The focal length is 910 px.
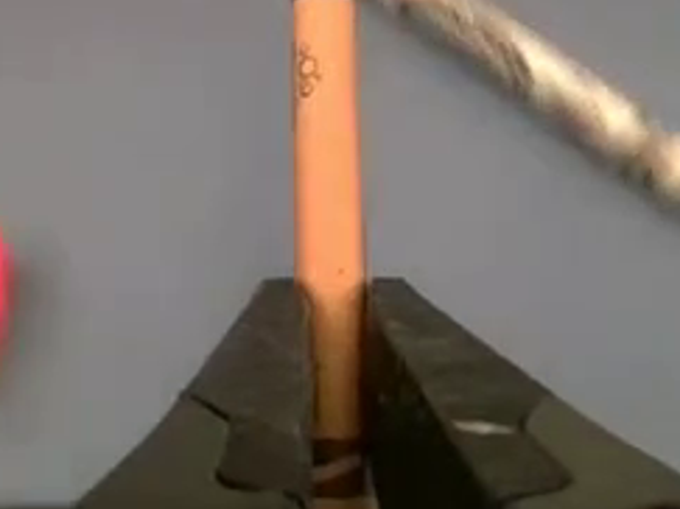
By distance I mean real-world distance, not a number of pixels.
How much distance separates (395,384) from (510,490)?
24mm

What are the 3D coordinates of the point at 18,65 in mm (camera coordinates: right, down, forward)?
(-60, -35, 162)

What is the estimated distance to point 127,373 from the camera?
14.3cm

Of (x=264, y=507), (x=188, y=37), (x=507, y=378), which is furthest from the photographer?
(x=188, y=37)

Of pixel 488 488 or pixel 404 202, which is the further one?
pixel 404 202

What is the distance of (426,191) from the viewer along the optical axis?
0.158 metres

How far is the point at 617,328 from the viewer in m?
0.152

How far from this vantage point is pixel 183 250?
15.2cm

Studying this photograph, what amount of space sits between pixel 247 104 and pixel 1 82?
0.046 metres

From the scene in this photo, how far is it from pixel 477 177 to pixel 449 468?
9.2 centimetres

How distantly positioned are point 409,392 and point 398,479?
11mm

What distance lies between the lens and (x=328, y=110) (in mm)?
108

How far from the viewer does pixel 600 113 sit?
160 mm

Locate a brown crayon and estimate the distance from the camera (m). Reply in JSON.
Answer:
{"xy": [326, 48], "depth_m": 0.109}

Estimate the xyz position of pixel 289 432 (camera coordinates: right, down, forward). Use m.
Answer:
(-0.004, 0.013, 0.070)

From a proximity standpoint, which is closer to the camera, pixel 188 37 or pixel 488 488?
pixel 488 488

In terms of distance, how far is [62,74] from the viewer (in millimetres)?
162

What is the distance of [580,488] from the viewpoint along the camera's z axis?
6.5 centimetres
